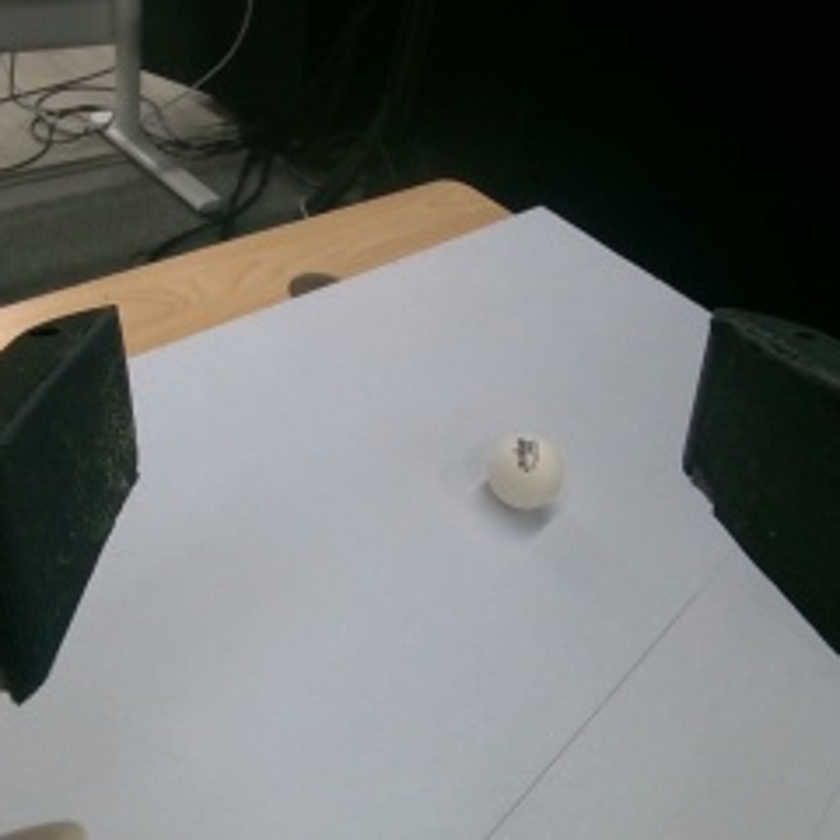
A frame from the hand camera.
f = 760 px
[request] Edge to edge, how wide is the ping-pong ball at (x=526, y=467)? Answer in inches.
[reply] 1.5 in.
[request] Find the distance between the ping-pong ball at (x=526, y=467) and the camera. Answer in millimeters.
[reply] 385 mm.
